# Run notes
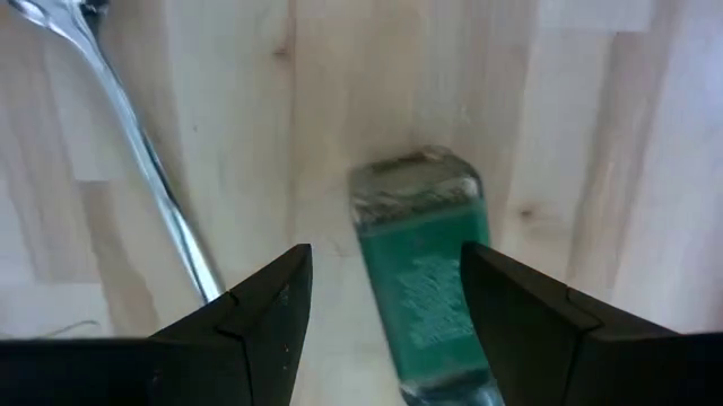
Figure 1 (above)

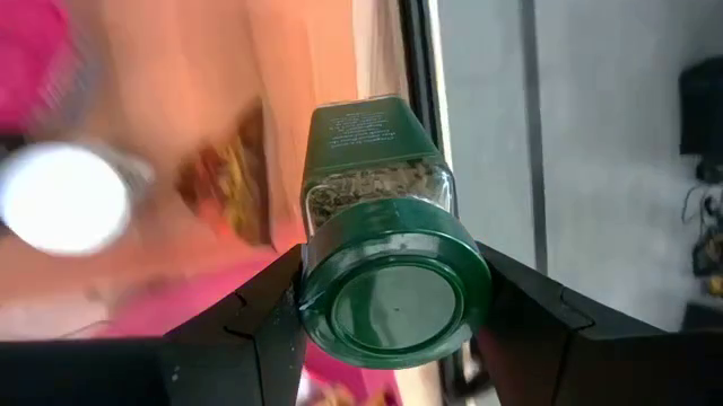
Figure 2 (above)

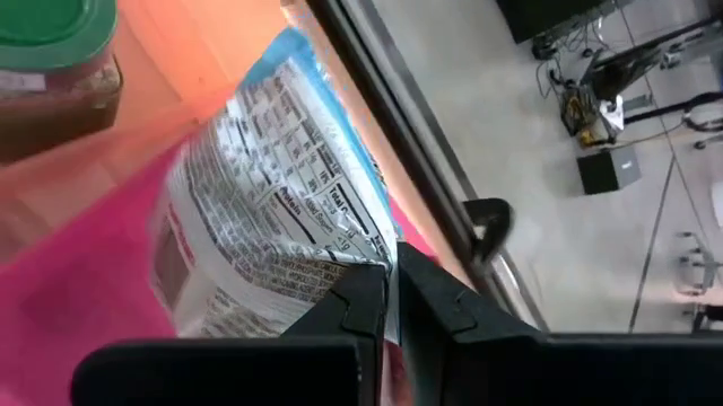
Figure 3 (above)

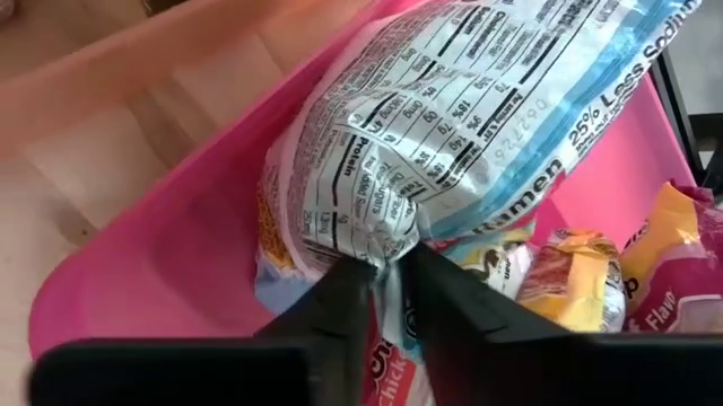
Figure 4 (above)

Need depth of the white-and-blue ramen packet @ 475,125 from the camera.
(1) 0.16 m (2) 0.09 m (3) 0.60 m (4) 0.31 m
2

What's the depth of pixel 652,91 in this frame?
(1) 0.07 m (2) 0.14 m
2

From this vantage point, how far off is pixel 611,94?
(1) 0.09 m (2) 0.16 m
1

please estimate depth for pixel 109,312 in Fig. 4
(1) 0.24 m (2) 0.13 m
2

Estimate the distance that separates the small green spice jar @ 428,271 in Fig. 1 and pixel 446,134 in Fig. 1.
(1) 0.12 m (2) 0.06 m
2

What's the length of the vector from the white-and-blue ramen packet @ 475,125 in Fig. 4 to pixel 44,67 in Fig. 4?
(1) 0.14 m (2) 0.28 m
1

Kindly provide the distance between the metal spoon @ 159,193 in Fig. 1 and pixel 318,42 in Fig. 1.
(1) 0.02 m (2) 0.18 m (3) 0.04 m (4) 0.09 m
4

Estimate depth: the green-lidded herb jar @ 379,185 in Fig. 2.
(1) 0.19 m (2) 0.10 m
2

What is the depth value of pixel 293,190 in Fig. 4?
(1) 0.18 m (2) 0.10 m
2

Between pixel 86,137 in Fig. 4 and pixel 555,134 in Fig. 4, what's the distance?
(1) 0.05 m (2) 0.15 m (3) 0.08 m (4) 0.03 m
2

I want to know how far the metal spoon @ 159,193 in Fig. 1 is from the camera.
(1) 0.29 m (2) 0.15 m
2

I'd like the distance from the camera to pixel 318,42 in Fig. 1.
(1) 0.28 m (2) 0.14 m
2

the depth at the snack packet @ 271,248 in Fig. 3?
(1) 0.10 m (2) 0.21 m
1

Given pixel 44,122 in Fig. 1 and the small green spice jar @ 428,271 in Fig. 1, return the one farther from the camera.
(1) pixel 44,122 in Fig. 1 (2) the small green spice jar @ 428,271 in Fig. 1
1

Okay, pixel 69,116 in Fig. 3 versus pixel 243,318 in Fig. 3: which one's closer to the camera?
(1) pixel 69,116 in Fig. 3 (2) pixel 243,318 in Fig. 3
2

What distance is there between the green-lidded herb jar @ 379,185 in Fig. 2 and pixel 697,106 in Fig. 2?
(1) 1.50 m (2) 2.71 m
2

